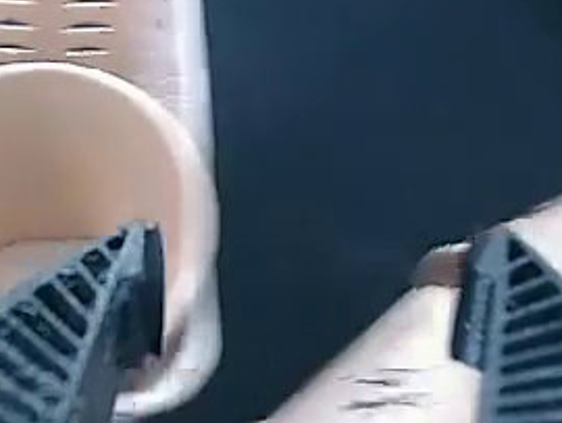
* **point (x=263, y=169) distance to camera:** 39.4 centimeters
* **point (x=356, y=326) / point (x=263, y=169) distance:** 7.3 centimeters
* **distance from camera to point (x=230, y=365):** 37.0 centimeters
* **range to point (x=490, y=36):** 43.3 centimeters
